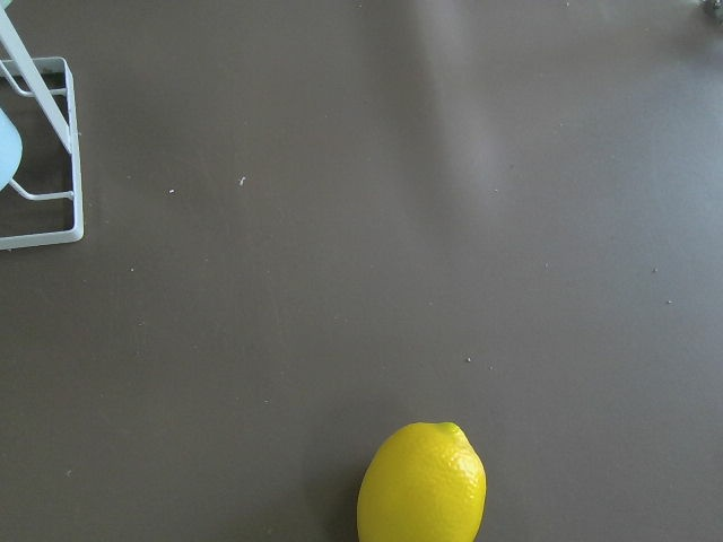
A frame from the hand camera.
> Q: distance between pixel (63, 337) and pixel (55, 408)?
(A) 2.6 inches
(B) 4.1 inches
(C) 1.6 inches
(C) 1.6 inches
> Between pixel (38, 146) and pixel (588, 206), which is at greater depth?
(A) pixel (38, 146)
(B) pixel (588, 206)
(B) pixel (588, 206)
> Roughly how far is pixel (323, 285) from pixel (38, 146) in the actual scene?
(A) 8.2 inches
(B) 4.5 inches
(A) 8.2 inches
